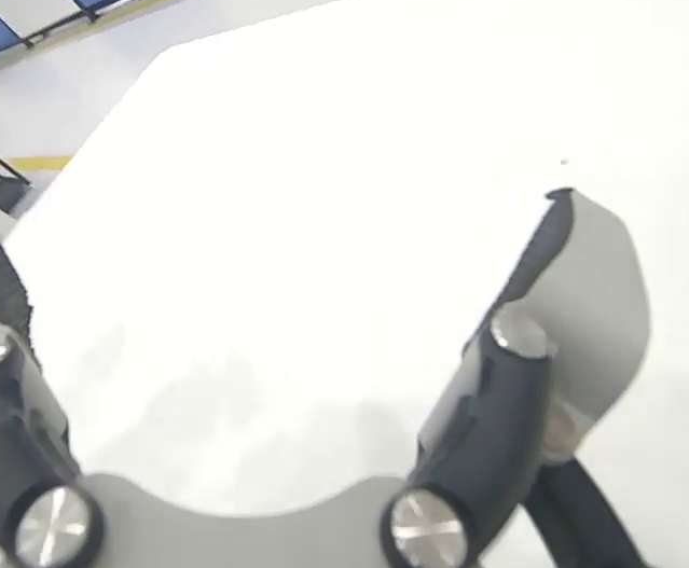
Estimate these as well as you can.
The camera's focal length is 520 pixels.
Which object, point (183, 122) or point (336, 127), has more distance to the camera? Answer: point (183, 122)
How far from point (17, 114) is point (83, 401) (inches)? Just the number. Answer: 137.4
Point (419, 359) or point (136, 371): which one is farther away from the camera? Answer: point (136, 371)
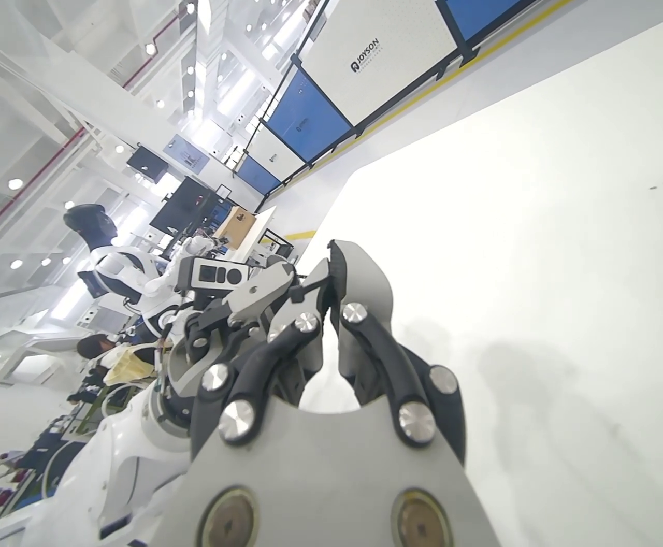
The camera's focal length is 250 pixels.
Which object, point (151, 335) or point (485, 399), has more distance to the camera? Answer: point (151, 335)
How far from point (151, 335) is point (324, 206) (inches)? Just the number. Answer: 74.6
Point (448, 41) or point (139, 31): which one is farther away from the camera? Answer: point (139, 31)
